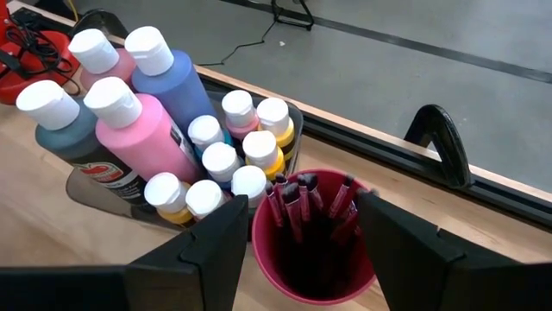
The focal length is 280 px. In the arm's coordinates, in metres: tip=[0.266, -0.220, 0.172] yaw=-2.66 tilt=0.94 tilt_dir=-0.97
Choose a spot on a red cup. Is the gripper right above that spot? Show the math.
Red cup: at (274, 253)
Where the gripper would land: (321, 266)
Error right in the picture ~ -0.029 m
Error up in the picture ~ 0.002 m
Picture right, in the arm's axes = (cos(yaw), sin(yaw)) = (cos(-2.66), sin(-2.66)) = (-0.886, -0.463)
Picture up, in the arm's axes = (-sin(yaw), cos(yaw)) = (0.463, -0.886)
Move = error right * picture right + error up * picture up = -0.029 * (-0.886, -0.463) + 0.002 * (0.463, -0.886) = (0.027, 0.012) m
New position = tip + move = (0.266, -0.220) + (0.027, 0.012) = (0.293, -0.208) m
Length of the move = sqrt(0.027**2 + 0.012**2) = 0.030 m
Lined up (within 0.02 m)? 0.030 >= 0.02, so no
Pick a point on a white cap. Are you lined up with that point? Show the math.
White cap: at (45, 102)
Where the gripper would land: (321, 266)
Error right in the picture ~ -0.171 m
Error up in the picture ~ 0.086 m
Picture right, in the arm's axes = (cos(yaw), sin(yaw)) = (cos(-2.66), sin(-2.66)) = (-0.886, -0.463)
Picture up, in the arm's axes = (-sin(yaw), cos(yaw)) = (0.463, -0.886)
Move = error right * picture right + error up * picture up = -0.171 * (-0.886, -0.463) + 0.086 * (0.463, -0.886) = (0.191, 0.003) m
New position = tip + move = (0.266, -0.220) + (0.191, 0.003) = (0.457, -0.217) m
Length of the move = sqrt(0.191**2 + 0.003**2) = 0.191 m
Lined up (within 0.02 m)? 0.191 >= 0.02, so no
